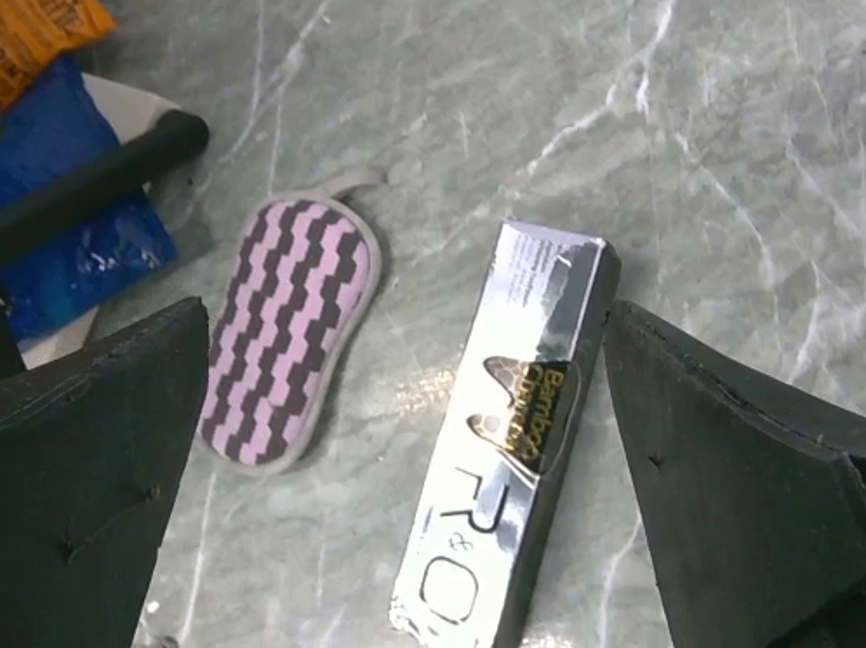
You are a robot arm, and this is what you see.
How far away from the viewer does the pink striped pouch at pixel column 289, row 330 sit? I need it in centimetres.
Roughly 36.5 cm from the viewpoint.
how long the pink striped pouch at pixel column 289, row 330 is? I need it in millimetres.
I'd put the pink striped pouch at pixel column 289, row 330 at 164 mm.
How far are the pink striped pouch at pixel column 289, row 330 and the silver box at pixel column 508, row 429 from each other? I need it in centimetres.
Best guess: 13.6 cm.
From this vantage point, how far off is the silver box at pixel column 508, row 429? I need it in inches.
Approximately 11.4 in.
